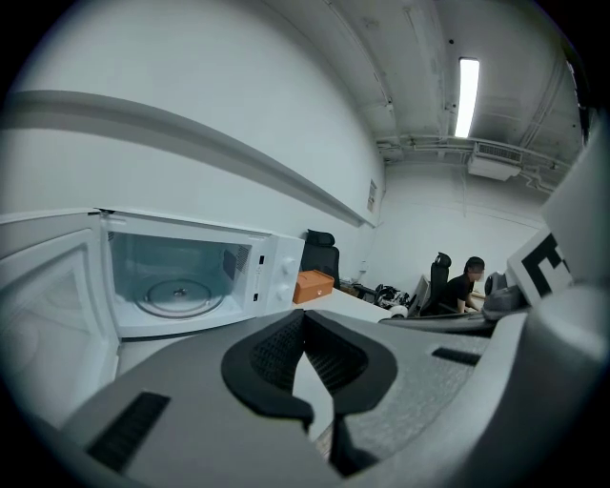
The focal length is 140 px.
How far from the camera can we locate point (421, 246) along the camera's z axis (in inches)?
91.03

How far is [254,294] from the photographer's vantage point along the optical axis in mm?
347

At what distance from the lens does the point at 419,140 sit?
182.2cm

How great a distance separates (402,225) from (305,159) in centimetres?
252.1

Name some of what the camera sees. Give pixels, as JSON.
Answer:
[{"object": "person", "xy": [464, 283]}]

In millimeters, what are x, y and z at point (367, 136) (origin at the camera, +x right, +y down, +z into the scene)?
(1043, -1717, 1923)

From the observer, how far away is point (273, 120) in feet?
2.635

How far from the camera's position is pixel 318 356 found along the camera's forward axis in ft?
0.276

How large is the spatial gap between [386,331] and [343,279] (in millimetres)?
2390

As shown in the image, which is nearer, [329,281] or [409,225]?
[329,281]

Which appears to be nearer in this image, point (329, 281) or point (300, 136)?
point (329, 281)

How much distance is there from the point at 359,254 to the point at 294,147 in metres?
2.267

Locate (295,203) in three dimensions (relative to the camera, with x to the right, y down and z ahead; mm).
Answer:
(-68, -358, 1303)

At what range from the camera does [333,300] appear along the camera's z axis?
606 millimetres

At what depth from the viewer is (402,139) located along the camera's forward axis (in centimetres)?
189.1

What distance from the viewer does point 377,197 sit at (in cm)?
268.7

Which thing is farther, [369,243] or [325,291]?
[369,243]

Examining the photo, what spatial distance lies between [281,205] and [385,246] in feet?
8.199
